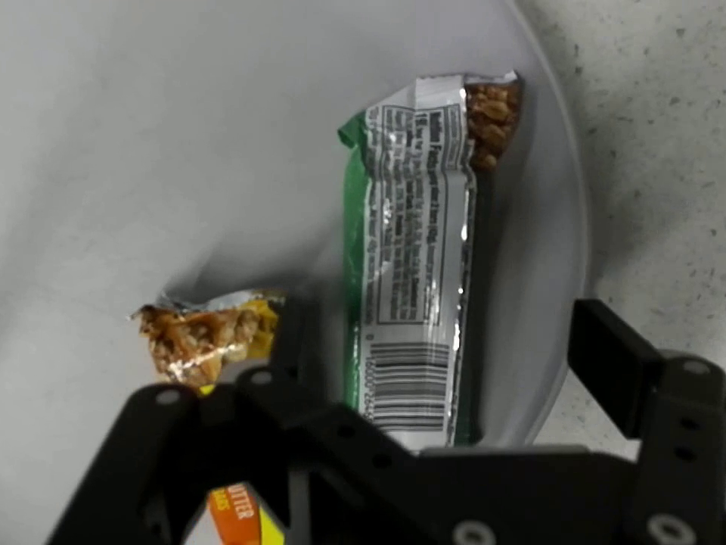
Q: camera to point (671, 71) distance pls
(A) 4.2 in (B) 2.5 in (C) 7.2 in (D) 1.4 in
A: (C)
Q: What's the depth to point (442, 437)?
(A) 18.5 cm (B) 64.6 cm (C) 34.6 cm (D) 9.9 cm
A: (A)
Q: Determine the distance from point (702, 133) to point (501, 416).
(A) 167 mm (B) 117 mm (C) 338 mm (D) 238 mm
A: (B)
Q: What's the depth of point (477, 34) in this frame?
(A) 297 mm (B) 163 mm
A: (B)
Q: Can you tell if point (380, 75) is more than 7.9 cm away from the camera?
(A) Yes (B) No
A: (A)
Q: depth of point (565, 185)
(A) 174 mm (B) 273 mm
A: (A)
